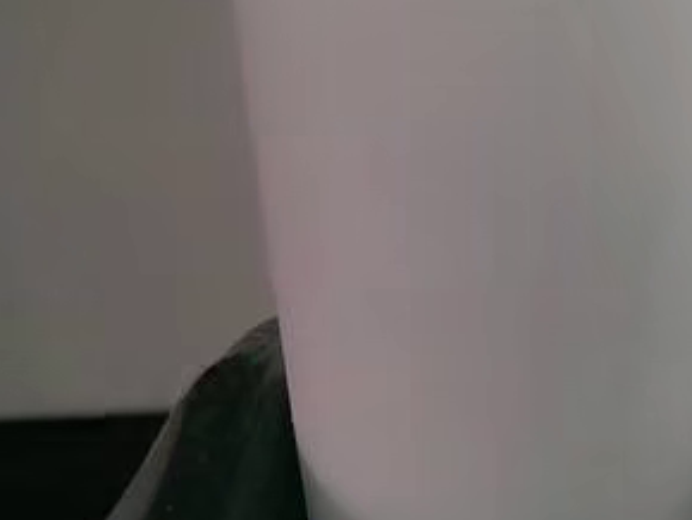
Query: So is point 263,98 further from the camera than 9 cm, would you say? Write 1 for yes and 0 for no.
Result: 0
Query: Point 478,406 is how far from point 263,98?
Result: 2.5 cm.
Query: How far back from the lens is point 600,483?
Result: 6.1 cm.
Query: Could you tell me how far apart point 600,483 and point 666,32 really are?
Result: 2.9 cm.
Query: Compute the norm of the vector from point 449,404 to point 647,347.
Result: 1.3 cm.
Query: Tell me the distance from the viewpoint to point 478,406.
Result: 6.0 cm.
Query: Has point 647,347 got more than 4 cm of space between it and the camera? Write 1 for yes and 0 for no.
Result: 1
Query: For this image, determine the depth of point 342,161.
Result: 6.1 cm.
